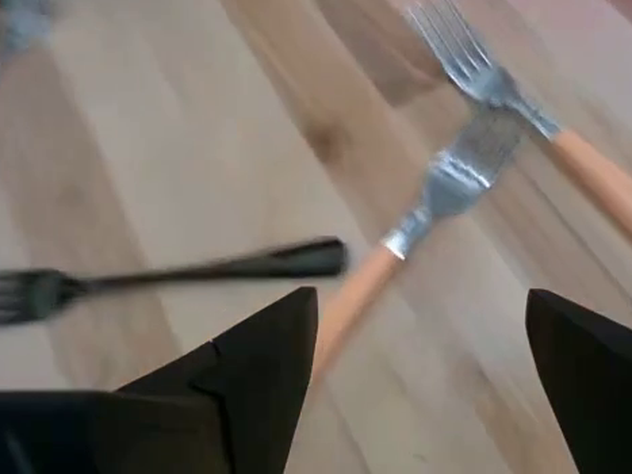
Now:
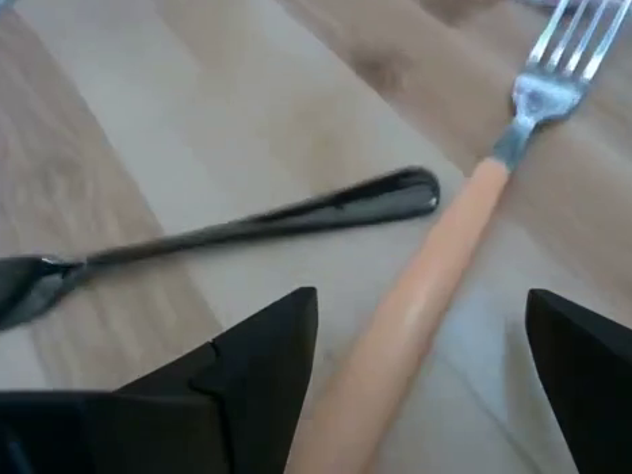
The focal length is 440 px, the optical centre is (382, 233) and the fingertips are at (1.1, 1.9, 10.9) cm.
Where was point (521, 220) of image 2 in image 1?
[405, 292]
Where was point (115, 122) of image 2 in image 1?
[120, 163]
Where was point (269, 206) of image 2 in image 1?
[224, 252]
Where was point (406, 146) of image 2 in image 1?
[333, 214]
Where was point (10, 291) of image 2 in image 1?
[35, 294]
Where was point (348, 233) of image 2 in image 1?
[277, 283]
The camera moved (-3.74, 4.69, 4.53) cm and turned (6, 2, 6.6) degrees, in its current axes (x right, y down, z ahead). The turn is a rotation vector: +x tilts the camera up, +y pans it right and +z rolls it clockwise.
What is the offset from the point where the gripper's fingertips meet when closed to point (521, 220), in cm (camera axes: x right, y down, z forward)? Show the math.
Same point in image 1: (405, 292)
Lens distortion: small
Without the rotation = (405, 292) rotated by (-6, -2, -6.6) degrees = (399, 337)
Parallax in x = 399 - 521 = -122 px
Pixels from centre = 399 - 382 = 17 px
Depth = (focal length × move right - pixels from centre × move ahead) / parallax = (440 × (-3.74) - 17 × 4.53) / (-122) = (-1645.6 - 77.01) / (-122) = -1722.61 / (-122) = 14.1 cm
Right of the camera = (x - centre x) × depth / focal length = (521 - 382) × 14.1 / 440 = 4.5 cm
Down from the camera = (y - centre y) × depth / focal length = (220 - 233) × 14.1 / 440 = -0.4 cm
From the fingertips = (right, down, depth) - fingertips = (4.5, -0.4, 14.1) - (1.1, 1.9, 10.9) = (3.4, -2.3, 3.2) cm
Between the fingers? no
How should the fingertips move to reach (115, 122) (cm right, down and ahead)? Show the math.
Same point in image 1: (120, 163)
Lens distortion: small
Without the rotation = (120, 163) rotated by (-6, -2, -6.6) degrees = (97, 240)
Parallax in y = 240 - 122 = 118 px
Pixels from centre = 240 - 233 = 7 px
Depth = (focal length × move down - pixels from centre × move ahead) / parallax = (440 × 4.69 - 7 × 4.53) / 118 = (2063.6 - 31.71) / 118 = 2031.89 / 118 = 17.2 cm
Right of the camera ≈ -10.6 cm
Down from the camera ≈ -4.4 cm
From the fingertips = (right, down, depth) - fingertips = (-10.6, -4.4, 17.2) - (1.1, 1.9, 10.9) = (-11.7, -6.3, 6.3) cm
Between the fingers? no
